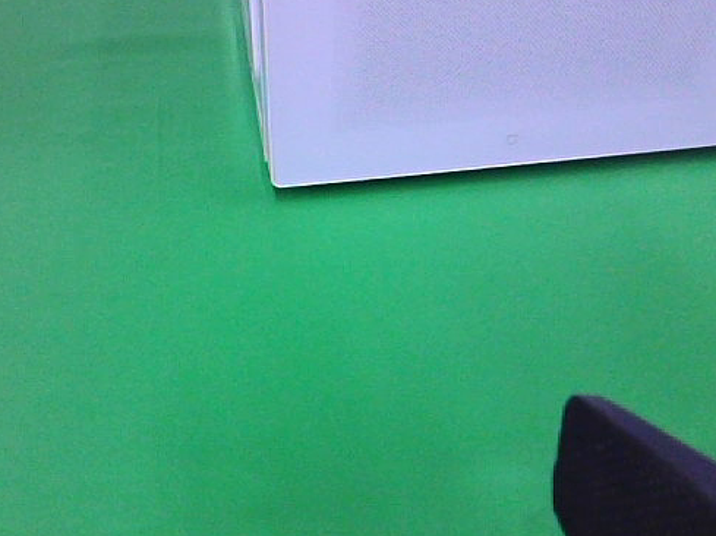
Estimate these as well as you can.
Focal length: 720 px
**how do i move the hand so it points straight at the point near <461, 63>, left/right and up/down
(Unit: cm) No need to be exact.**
14 right, then 2 up

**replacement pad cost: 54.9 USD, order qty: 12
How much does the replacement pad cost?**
The replacement pad costs 54.9 USD.

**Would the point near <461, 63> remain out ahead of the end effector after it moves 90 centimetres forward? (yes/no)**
no

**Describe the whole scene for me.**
Most of the view is a plain green surface. The lower part of a whitish, boxy object comes in from the top and runs off the right edge, with a fine pattern on its face. A dark, out-of-focus shape, probably part of the gripper, fills the lower right corner.

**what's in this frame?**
A pale, box-like object with a finely textured front panel on a green surface, with a dark blurry shape in the bottom right corner.

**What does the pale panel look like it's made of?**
It looks like plastic or painted metal, but I can't tell which.

